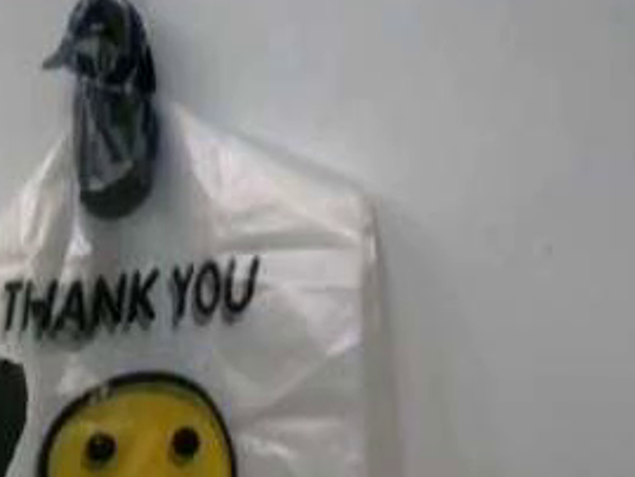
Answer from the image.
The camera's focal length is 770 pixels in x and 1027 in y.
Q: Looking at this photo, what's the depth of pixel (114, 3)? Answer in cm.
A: 47.2 centimeters
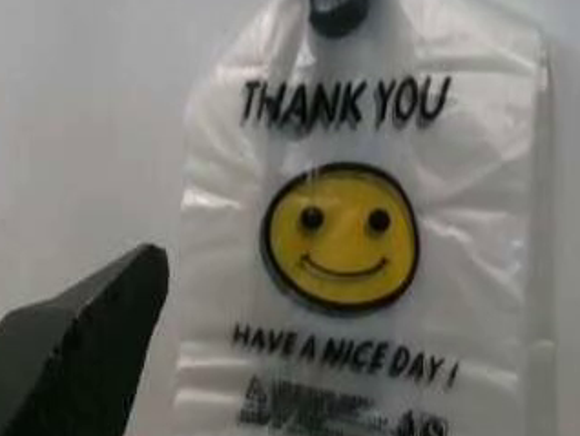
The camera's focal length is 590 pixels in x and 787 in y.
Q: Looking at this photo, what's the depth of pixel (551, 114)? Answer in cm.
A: 40.1 centimeters
